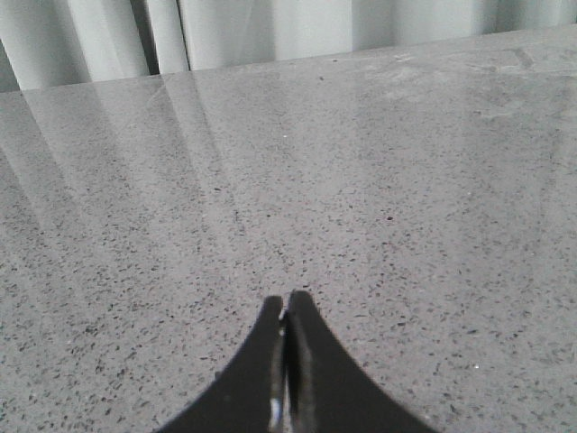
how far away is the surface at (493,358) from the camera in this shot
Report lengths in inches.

6.9

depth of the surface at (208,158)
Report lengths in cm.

37.0

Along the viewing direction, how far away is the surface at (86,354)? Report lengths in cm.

20.2

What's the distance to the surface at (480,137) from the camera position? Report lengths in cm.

33.9

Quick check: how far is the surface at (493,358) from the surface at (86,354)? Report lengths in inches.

6.8

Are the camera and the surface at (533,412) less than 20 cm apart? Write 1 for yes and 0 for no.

1

